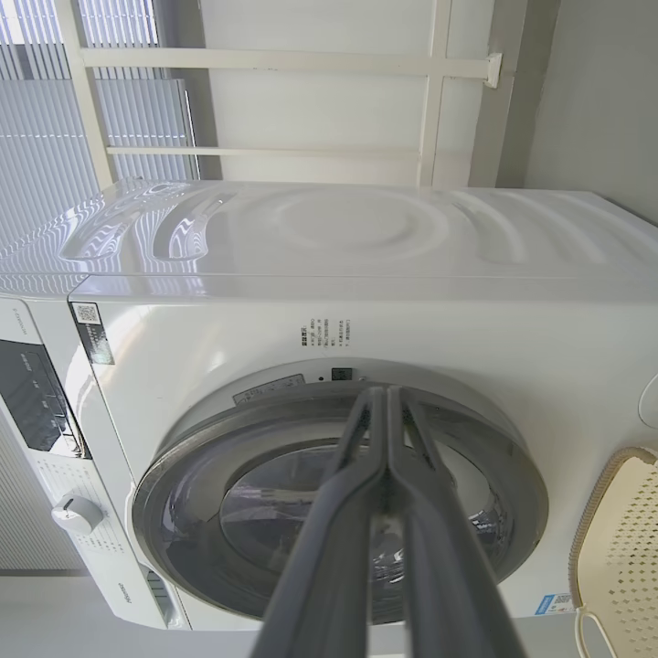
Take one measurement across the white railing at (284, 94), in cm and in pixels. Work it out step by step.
Actual size ≈ 82.0 cm
Edges: (76, 94), (441, 94)
Size in pixels = 441 - 76 = 365 px
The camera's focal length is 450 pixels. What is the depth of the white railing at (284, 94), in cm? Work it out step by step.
Depth = focal length · actual size / size in pixels = 450 · 82.0 / 365 = 101.1 cm
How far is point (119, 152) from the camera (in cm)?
105.4
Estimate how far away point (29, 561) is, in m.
1.951
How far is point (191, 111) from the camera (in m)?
1.081
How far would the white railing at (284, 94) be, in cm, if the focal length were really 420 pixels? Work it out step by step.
Depth = focal length · actual size / size in pixels = 420 · 82.0 / 365 = 94.4 cm
